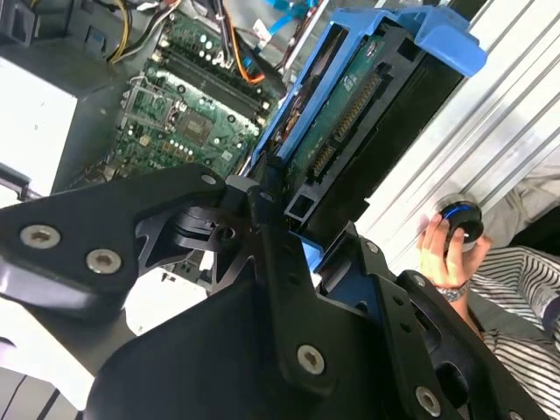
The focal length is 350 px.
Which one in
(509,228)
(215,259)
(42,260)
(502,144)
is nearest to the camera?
(42,260)

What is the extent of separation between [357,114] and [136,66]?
0.431m

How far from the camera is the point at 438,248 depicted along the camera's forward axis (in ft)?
1.664

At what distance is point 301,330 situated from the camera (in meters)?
0.068

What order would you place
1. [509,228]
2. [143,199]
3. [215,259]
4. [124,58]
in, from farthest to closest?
[509,228]
[124,58]
[215,259]
[143,199]

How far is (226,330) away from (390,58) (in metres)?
0.090

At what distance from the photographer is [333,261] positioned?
0.130 m

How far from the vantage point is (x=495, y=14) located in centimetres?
41.1

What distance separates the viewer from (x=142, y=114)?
47.3 cm

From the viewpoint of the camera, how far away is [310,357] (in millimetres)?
65

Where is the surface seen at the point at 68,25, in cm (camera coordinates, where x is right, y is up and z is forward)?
(-26.4, 23.0, 43.2)

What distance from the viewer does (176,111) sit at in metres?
0.467

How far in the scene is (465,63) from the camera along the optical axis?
0.098 metres

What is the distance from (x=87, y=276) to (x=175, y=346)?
20 mm

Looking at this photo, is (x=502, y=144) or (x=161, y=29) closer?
(x=161, y=29)

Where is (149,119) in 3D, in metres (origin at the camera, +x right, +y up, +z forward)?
(-0.177, 0.122, 0.475)

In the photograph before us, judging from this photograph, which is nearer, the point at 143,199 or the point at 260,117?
the point at 143,199

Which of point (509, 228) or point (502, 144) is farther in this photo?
point (509, 228)

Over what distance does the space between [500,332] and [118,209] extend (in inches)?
32.47

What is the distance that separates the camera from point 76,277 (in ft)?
0.200

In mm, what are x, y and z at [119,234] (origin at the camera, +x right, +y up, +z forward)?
(-34, -6, 74)

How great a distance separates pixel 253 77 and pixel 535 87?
1.207ft

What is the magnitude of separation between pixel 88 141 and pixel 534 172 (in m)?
0.835
